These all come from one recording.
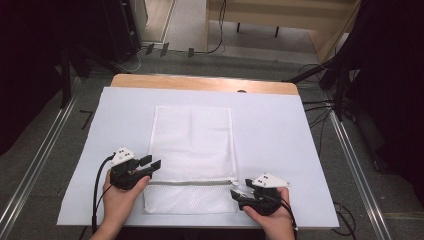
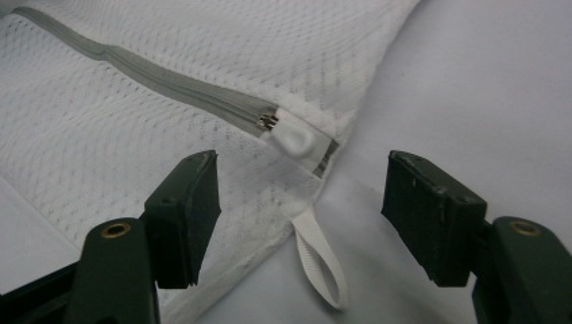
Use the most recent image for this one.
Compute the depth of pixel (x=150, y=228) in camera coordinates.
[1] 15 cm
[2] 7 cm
2
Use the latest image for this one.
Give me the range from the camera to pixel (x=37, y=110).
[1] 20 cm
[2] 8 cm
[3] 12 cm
1
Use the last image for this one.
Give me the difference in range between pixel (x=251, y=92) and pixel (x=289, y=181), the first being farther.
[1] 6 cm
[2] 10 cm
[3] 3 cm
3
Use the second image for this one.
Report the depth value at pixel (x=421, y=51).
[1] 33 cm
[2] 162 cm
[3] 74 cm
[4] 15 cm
4
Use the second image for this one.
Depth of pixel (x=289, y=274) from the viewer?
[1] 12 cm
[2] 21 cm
1
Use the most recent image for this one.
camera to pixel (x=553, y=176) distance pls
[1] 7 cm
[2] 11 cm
2
